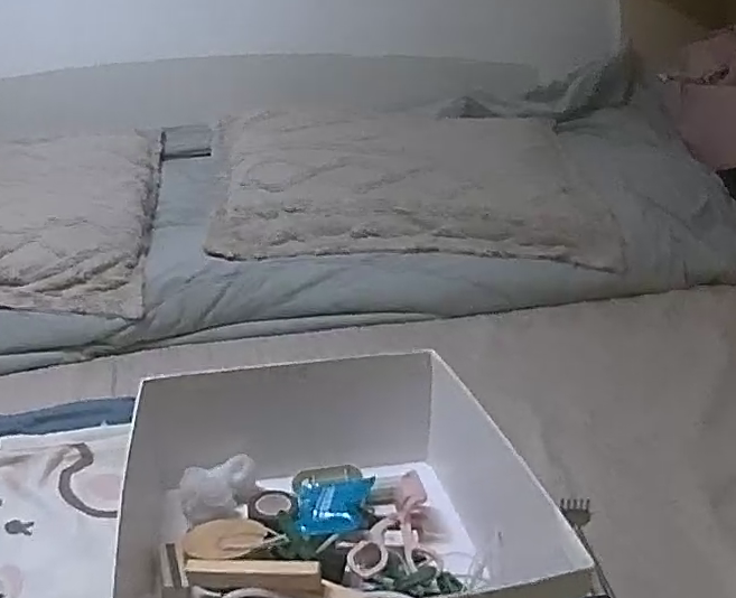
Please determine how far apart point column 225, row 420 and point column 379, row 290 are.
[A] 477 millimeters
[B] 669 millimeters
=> [A] 477 millimeters
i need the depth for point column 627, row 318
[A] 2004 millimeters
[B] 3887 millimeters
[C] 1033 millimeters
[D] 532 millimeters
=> [C] 1033 millimeters
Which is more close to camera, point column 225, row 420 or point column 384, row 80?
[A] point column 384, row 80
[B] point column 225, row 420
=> [B] point column 225, row 420
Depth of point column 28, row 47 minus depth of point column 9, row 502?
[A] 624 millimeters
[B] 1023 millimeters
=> [A] 624 millimeters
